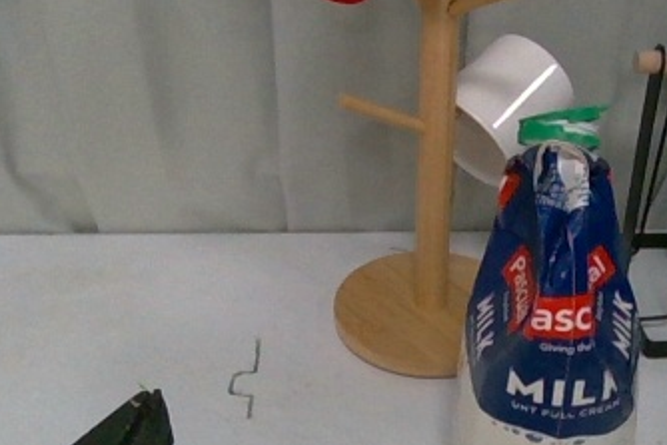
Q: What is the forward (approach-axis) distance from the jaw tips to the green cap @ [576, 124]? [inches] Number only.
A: 7.6
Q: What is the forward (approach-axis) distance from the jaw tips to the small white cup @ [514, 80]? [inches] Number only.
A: 14.6
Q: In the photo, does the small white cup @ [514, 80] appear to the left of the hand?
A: no
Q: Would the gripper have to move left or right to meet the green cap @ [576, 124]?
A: right
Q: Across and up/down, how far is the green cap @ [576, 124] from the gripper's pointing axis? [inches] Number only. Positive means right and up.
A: 2.0, -1.6
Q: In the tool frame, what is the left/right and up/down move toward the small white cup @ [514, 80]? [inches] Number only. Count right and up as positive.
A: 2.1, -3.4
